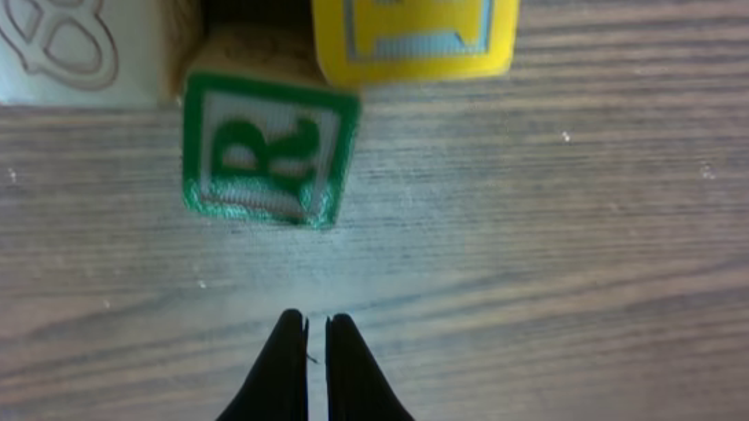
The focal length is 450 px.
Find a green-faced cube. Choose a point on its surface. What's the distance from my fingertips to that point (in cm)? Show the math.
Where the fingertips would meet: pixel (327, 335), depth: about 9.5 cm
Green-faced cube: pixel (270, 124), depth: about 7.6 cm
Ahead = object depth - fingertip depth = 7.6 - 9.5 = -1.9 cm
Right of the fingertips: about -1.0 cm
Down from the fingertips: about -4.3 cm
Straight-line distance = sqrt(ahead^2 + right^2 + down^2) = sqrt((-1.9)^2 + (-1.0)^2 + (-4.3)^2) = 4.8 cm
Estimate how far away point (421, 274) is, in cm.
13.8
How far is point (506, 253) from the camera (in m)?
0.134
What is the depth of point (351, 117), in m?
0.076
